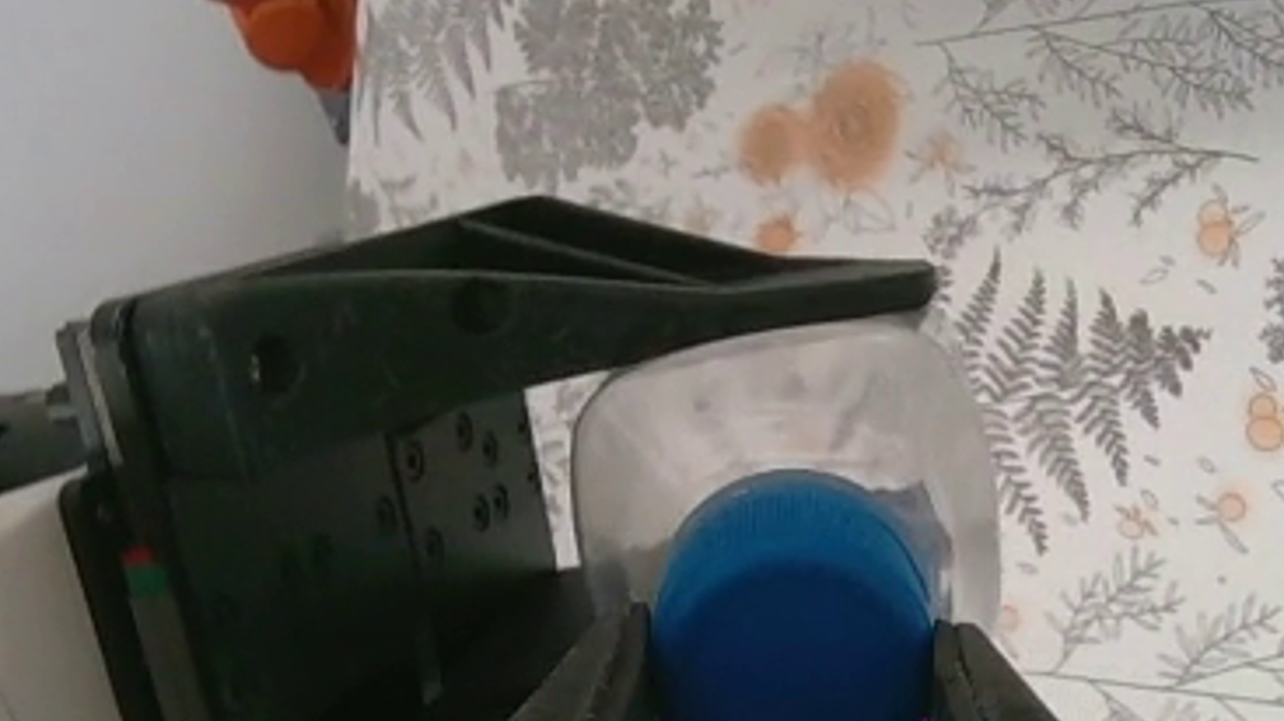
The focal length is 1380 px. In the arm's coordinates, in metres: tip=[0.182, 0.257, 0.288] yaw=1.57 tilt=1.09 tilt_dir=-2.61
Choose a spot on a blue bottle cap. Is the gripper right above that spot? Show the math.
Blue bottle cap: at (792, 638)
Where the gripper would land: (799, 647)
Offset right in the picture: about 0.010 m
Offset up in the picture: about 0.003 m
Picture right, in the arm's axes = (cos(yaw), sin(yaw)) = (cos(1.57), sin(1.57)) = (0.001, 1.000)
Picture up, in the arm's axes = (-sin(yaw), cos(yaw)) = (-1.000, 0.001)
Move = offset right * picture right + offset up * picture up = 0.010 * (0.001, 1.000) + 0.003 * (-1.000, 0.001) = (-0.003, 0.010) m
New position = tip + move = (0.182, 0.257) + (-0.003, 0.010) = (0.179, 0.267) m
Distance to move = sqrt((-0.003)^2 + 0.010^2) = 0.010 m
Lined up (within 0.02 m)? 0.010 < 0.02, so yes
